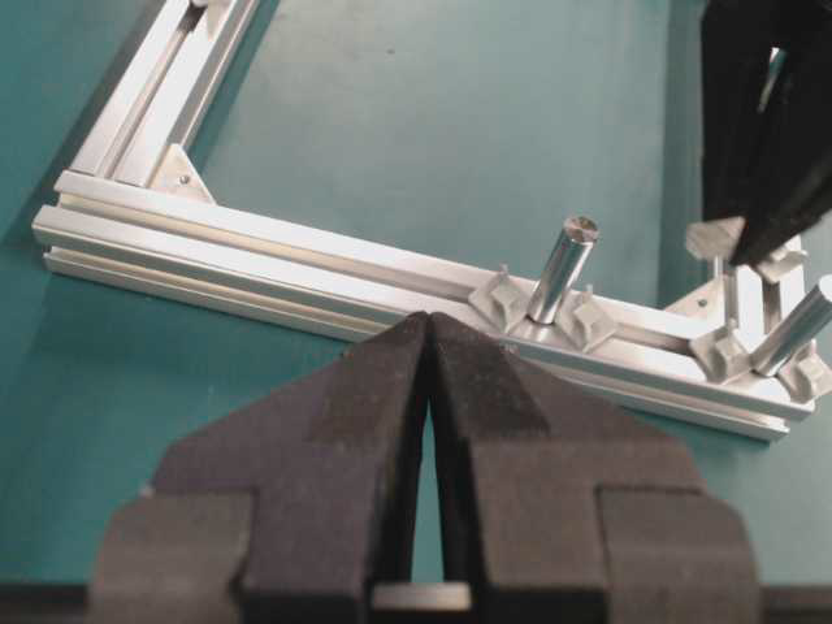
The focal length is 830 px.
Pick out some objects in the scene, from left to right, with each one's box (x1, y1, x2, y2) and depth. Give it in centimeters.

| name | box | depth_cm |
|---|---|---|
| silver aluminum frame | [32, 0, 814, 439] | 31.7 |
| gray plastic clip | [468, 265, 529, 333] | 31.6 |
| silver metal rod | [528, 217, 598, 325] | 27.7 |
| gray plastic clip | [555, 285, 618, 352] | 31.7 |
| gray plastic clip | [689, 320, 753, 382] | 31.4 |
| silver metal rod | [751, 274, 832, 377] | 28.2 |
| gray plastic clip | [777, 341, 832, 403] | 31.5 |

